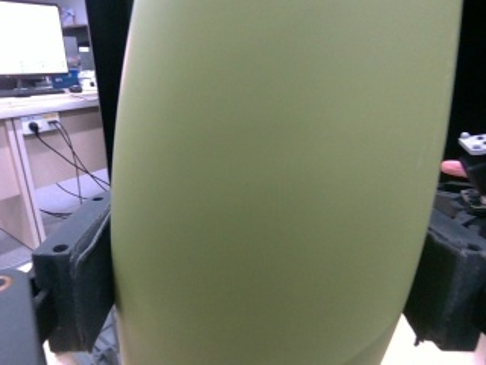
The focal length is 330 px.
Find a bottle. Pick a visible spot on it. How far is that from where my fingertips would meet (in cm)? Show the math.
Where the fingertips would meet: at (248, 204), depth ~ 11.4 cm
Bottle: at (278, 183), depth ~ 5.3 cm
Ahead = object depth - fingertip depth = 5.3 - 11.4 = -6.1 cm
Right of the fingertips ~ 0.0 cm
Down from the fingertips ~ -0.7 cm
Straight-line distance = sqrt(ahead**2 + right**2 + down**2) = sqrt((-6.1)**2 + 0.0**2 + (-0.7)**2) = 6.1 cm
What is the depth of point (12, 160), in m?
1.460
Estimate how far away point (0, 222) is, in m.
1.837
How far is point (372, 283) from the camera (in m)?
0.062
